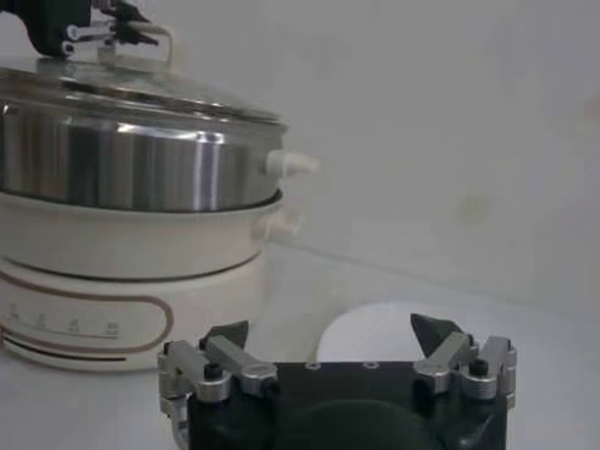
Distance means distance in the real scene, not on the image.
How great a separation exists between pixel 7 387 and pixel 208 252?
0.183 metres

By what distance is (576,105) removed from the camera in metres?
0.569

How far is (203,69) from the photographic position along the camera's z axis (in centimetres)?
72.7

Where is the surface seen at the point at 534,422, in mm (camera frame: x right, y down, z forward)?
(215, 181, 356)

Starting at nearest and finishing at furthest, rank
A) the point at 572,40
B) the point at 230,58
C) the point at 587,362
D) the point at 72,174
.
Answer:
the point at 72,174
the point at 587,362
the point at 572,40
the point at 230,58

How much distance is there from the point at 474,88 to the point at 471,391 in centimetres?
57.1

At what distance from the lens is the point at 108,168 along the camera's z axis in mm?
291

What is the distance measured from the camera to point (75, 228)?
0.975 ft

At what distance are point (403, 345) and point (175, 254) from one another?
10.66 inches

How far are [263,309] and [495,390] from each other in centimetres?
37.1

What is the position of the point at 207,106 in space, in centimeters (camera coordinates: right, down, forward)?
(-7.1, -9.0, 31.2)

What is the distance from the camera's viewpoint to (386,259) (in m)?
0.694

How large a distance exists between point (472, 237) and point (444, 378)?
0.552 meters

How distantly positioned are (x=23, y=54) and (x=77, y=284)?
0.734 metres

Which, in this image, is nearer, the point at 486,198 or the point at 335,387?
the point at 335,387

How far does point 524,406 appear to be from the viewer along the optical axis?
1.239 ft

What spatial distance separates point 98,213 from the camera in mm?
291

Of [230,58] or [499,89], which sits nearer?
[499,89]

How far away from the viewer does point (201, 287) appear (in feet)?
1.144

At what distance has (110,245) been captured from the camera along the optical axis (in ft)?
1.003

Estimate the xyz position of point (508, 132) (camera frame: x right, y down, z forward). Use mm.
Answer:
(318, -140, 602)

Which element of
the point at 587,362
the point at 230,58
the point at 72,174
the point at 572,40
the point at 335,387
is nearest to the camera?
the point at 335,387
